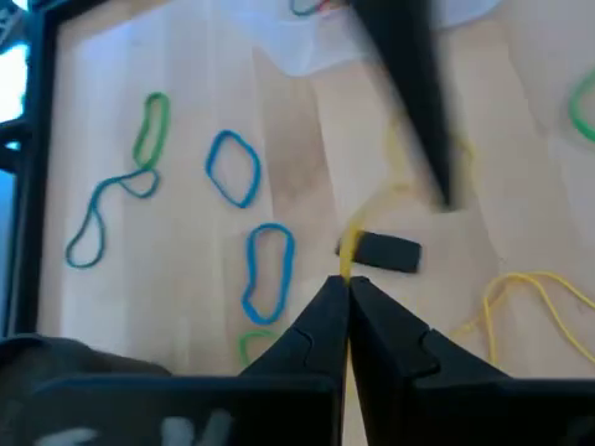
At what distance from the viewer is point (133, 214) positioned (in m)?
0.36

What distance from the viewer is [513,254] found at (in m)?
0.23

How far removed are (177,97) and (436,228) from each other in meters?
0.26

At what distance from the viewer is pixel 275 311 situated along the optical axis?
0.28m

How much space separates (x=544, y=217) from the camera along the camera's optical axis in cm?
22.7

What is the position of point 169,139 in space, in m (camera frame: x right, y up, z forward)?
(-0.114, 0.075, 0.363)

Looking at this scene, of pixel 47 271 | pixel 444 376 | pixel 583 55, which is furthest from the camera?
pixel 47 271

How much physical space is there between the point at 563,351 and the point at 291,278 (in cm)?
16.6

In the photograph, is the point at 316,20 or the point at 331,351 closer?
the point at 331,351

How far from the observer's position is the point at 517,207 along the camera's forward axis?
9.22 inches

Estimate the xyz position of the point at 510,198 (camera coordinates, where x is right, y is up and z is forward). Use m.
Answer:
(0.129, 0.015, 0.237)

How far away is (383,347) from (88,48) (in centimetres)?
49.8

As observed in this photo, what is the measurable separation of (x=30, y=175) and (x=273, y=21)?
11.06 inches

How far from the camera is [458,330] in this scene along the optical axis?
0.755 ft

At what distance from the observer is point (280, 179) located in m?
0.31

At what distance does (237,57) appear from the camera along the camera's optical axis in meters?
0.36

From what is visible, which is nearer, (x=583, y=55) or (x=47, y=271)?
(x=583, y=55)
